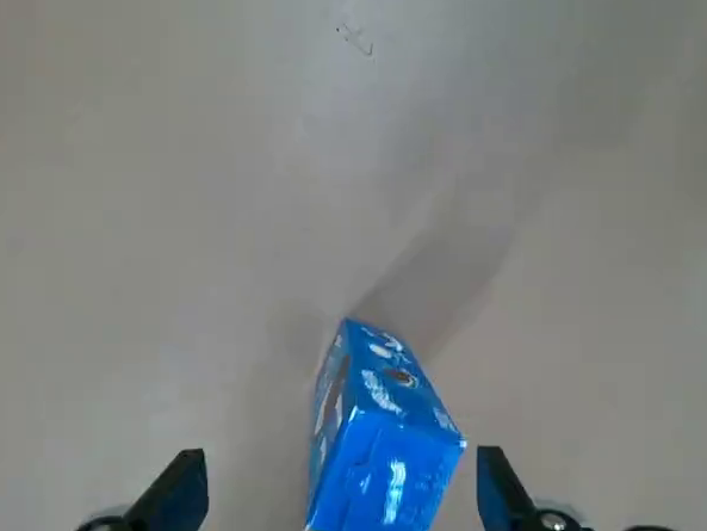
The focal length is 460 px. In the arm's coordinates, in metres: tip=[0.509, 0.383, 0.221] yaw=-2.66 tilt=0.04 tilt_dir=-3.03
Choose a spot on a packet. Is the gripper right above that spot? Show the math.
Packet: pixel (377, 460)
Where the gripper would land: (348, 391)
Gap right in the image: about 0.012 m
Gap up in the image: about -0.022 m
Image right, in the arm's axes = (cos(yaw), sin(yaw)) = (cos(-2.66), sin(-2.66)) = (-0.886, -0.463)
Image up, in the arm's axes = (-sin(yaw), cos(yaw)) = (0.463, -0.886)
Move = gap right * image right + gap up * image up = 0.012 * (-0.886, -0.463) + (-0.022) * (0.463, -0.886) = (-0.021, 0.014) m
New position = tip + move = (0.509, 0.383) + (-0.021, 0.014) = (0.488, 0.397) m
Distance to move = sqrt((-0.021)^2 + 0.014^2) = 0.025 m
Lined up (within 0.02 m)? 0.025 >= 0.02, so no
